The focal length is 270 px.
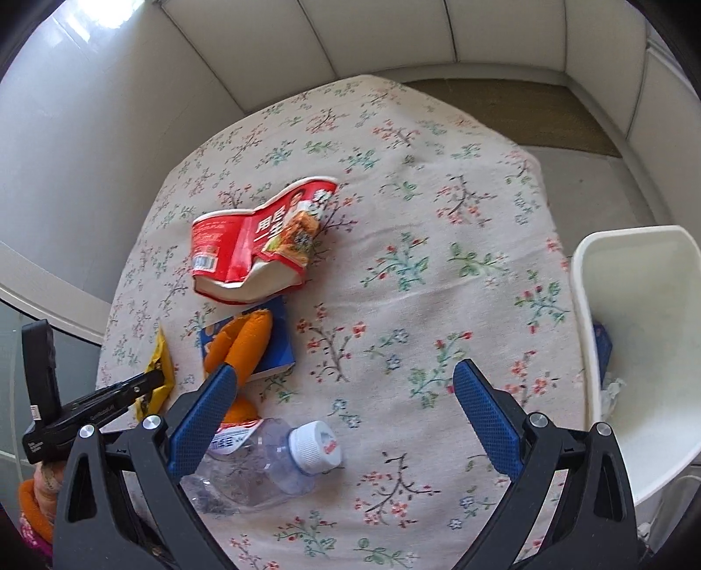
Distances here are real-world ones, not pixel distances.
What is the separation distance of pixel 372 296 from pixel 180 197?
355mm

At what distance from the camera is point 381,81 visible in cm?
32.0

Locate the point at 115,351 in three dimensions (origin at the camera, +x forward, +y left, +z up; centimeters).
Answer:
(29.7, 35.1, -9.4)

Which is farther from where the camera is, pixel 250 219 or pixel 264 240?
pixel 250 219

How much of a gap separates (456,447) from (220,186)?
1.203 feet

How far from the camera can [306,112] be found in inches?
12.19

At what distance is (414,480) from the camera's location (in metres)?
0.132

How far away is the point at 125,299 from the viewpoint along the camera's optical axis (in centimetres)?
33.0

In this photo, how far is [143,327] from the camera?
28.3 cm

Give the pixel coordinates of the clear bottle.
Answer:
[263,465]

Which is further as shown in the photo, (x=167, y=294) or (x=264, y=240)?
(x=167, y=294)

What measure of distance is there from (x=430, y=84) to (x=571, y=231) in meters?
0.649

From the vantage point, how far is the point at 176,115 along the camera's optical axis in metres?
0.564

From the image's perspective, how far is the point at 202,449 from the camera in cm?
7.1

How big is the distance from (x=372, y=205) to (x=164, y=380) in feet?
0.864

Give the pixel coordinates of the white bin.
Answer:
(649, 307)

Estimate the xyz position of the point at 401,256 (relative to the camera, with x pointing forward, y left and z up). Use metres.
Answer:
(0.191, -0.042, 0.024)

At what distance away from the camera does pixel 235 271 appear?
188 millimetres

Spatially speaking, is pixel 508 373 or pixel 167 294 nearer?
pixel 508 373
